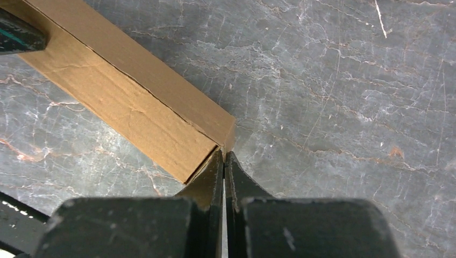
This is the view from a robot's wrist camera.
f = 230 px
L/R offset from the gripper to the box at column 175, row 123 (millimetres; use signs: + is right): -33
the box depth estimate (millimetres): 155
